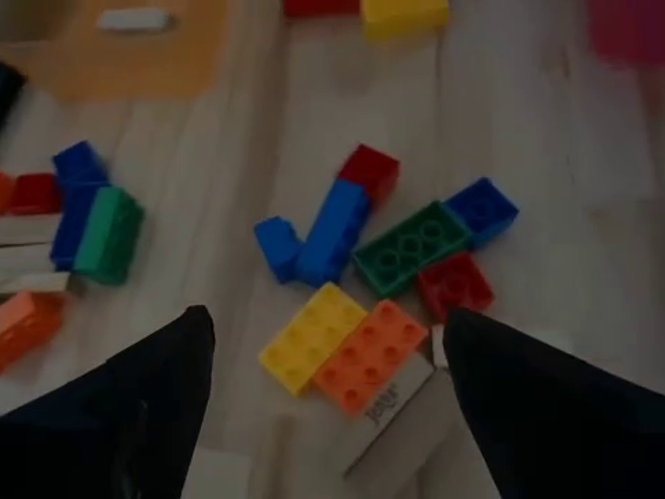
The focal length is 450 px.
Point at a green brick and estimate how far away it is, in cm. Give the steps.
Position in the image: (432, 234)
Opposite edges: (364, 281), (459, 220)
Size in the image = sqrt((459 - 364)**2 + (281 - 220)**2) = 113 px
Actual size ~ 6.7 cm
Depth = focal length * actual size / size in the image = 450 * 6.7 / 113 = 26.7 cm
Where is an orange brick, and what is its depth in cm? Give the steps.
Position in the image: (362, 366)
Opposite edges: (333, 398), (406, 315)
Size in the image = sqrt((406 - 333)**2 + (398 - 315)**2) = 111 px
Actual size ~ 6.2 cm
Depth = focal length * actual size / size in the image = 450 * 6.2 / 111 = 25.1 cm
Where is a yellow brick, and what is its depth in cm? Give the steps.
Position in the image: (294, 355)
Opposite edges: (276, 378), (346, 295)
Size in the image = sqrt((346 - 276)**2 + (378 - 295)**2) = 109 px
Actual size ~ 6.2 cm
Depth = focal length * actual size / size in the image = 450 * 6.2 / 109 = 25.6 cm
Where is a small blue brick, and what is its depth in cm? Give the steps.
Position in the image: (334, 234)
Opposite edges: (312, 284), (355, 185)
Size in the image = sqrt((355 - 312)**2 + (284 - 185)**2) = 108 px
Actual size ~ 6.8 cm
Depth = focal length * actual size / size in the image = 450 * 6.8 / 108 = 28.3 cm
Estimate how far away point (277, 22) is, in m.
0.401
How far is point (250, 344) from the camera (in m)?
0.287
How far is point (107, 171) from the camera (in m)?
0.369
